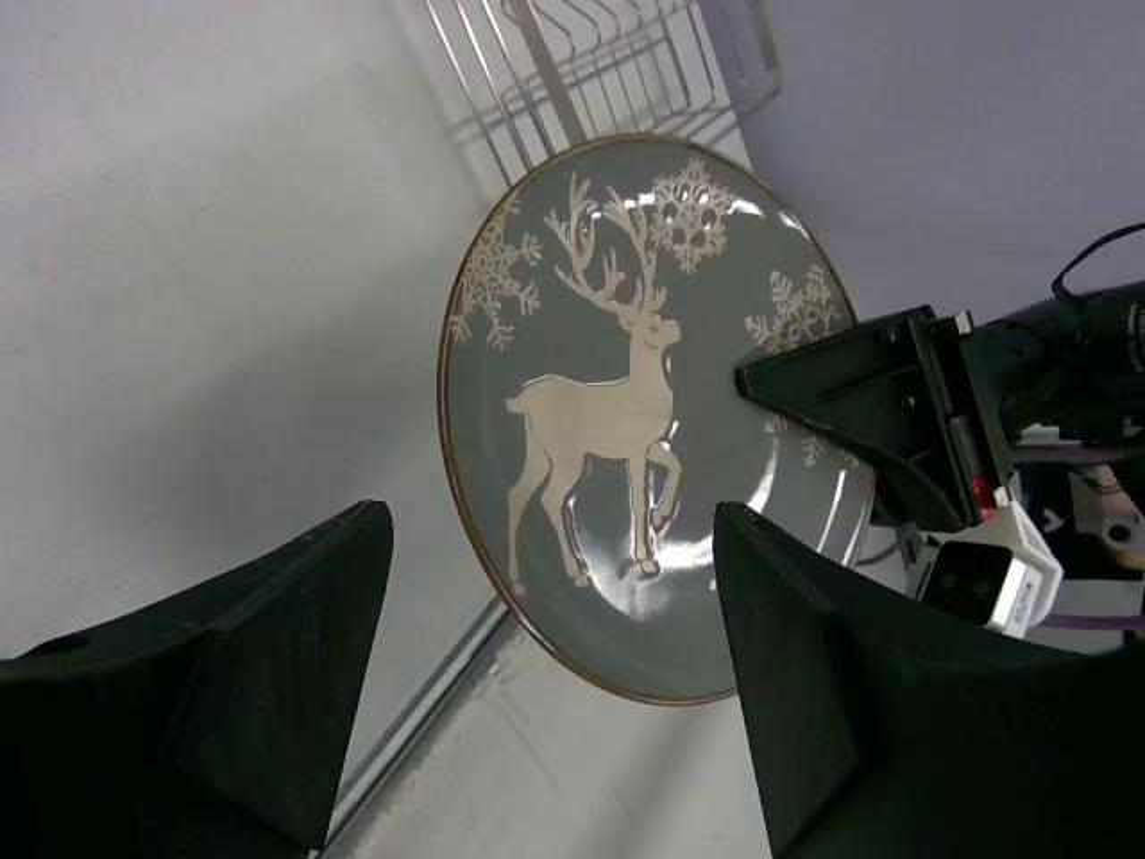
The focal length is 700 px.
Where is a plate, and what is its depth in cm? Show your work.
Pixel: (637, 267)
Edge pixels: (619, 136), (684, 702)
Size in pixels = sqrt((684 - 619)**2 + (702 - 136)**2) = 570 px
Actual size ~ 19.6 cm
Depth = focal length * actual size / size in pixels = 700 * 19.6 / 570 = 24.1 cm
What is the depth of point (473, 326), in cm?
21.1
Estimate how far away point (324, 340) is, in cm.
40.8
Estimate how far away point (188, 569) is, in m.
0.35
